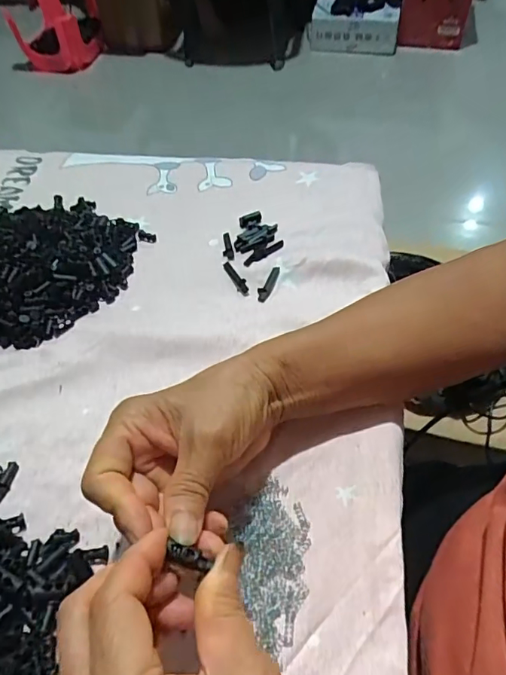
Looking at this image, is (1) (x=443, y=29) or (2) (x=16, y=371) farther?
(1) (x=443, y=29)

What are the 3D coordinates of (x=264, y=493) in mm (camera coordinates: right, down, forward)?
(7, 100, 316)

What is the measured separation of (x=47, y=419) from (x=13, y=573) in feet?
0.35

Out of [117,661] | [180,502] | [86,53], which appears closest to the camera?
[117,661]

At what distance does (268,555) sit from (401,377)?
0.14 meters

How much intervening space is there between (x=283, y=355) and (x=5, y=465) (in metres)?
0.20

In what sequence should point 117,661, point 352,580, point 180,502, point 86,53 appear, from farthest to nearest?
point 86,53, point 352,580, point 180,502, point 117,661

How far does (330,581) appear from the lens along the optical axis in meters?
0.29

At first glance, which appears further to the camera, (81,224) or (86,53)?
(86,53)

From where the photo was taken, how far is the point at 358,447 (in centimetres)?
33.7

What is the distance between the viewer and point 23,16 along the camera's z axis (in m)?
1.77

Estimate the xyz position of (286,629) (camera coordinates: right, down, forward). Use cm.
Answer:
(1.9, 16.2, 27.3)

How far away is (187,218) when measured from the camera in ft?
1.55

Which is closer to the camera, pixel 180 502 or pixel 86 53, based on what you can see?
pixel 180 502

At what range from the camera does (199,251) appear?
17.70 inches

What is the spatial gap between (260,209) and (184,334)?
0.16m

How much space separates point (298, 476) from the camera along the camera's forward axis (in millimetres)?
325

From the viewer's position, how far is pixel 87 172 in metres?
0.51

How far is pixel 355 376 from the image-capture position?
1.047 ft

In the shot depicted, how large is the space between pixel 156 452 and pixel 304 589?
11.8 centimetres

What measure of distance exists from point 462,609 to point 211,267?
0.31 metres

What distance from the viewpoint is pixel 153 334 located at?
0.39 metres

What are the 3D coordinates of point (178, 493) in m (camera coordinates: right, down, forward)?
(-0.037, 0.078, 0.246)
